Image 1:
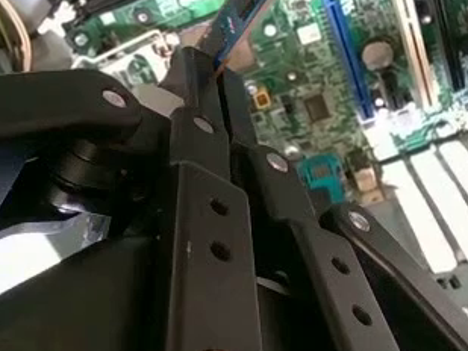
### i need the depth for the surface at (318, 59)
about 394mm

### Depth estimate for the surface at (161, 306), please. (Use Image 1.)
about 73mm

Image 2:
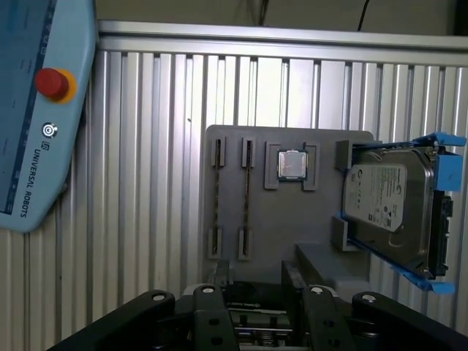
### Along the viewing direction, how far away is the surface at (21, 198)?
about 321mm

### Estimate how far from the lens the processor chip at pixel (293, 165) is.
about 344mm

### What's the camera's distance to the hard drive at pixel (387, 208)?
about 260mm

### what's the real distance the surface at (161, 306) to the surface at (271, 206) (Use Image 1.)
about 41mm

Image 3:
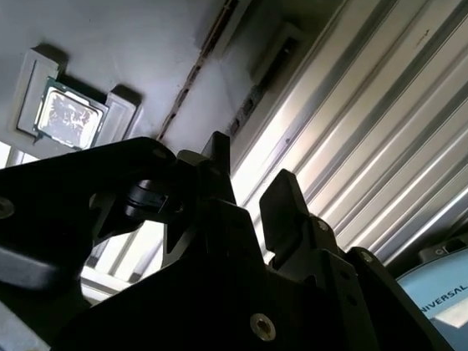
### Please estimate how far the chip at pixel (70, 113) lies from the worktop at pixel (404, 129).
about 217mm

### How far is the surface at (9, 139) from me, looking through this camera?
about 218mm

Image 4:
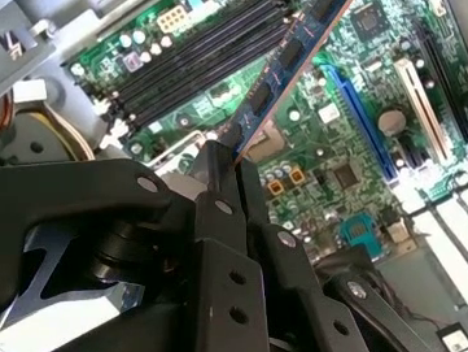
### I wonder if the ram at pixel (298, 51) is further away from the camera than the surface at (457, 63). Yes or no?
no

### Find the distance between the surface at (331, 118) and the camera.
about 387mm

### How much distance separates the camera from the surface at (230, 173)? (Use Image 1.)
about 109mm

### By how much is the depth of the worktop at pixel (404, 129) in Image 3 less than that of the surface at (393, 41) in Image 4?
139mm

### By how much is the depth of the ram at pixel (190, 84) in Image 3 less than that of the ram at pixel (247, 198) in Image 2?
149mm

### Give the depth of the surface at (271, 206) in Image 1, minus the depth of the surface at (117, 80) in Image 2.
-245mm

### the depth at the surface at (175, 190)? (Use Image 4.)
about 131mm

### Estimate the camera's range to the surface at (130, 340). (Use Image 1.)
about 72mm

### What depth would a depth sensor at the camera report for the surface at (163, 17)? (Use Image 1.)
about 370mm

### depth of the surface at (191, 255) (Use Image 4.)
about 97mm

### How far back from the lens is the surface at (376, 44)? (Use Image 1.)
about 383mm

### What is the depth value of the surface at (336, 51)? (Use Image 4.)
about 365mm

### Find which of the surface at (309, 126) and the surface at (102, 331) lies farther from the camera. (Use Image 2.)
the surface at (309, 126)

